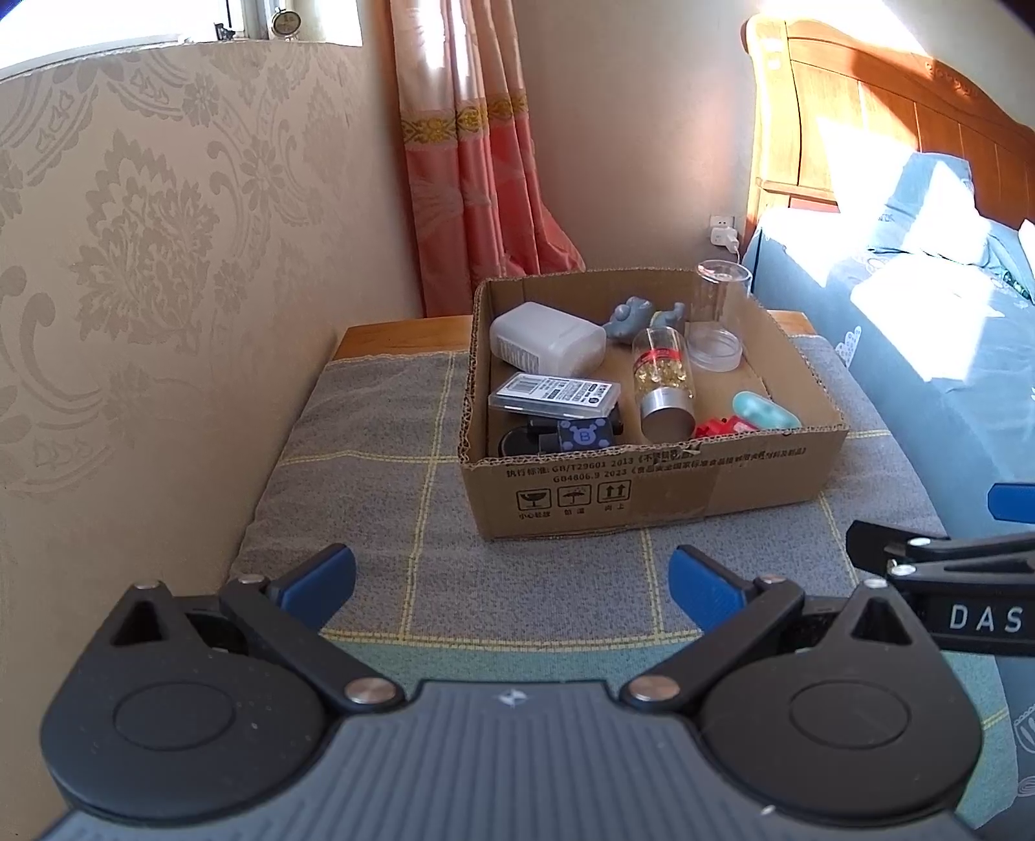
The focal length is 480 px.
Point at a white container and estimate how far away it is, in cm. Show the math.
Location: (533, 337)
Opposite edges: (491, 324), (601, 360)
Size in the image = sqrt((601 - 491)**2 + (360 - 324)**2) = 116 px
True size ~ 9.8 cm
Depth = focal length * true size / size in the image = 480 * 9.8 / 116 = 40.6 cm
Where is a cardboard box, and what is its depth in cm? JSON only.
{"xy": [638, 483], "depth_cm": 27.7}
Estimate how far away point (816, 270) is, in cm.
90.8
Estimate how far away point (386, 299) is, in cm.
74.8
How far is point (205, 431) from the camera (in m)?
0.296
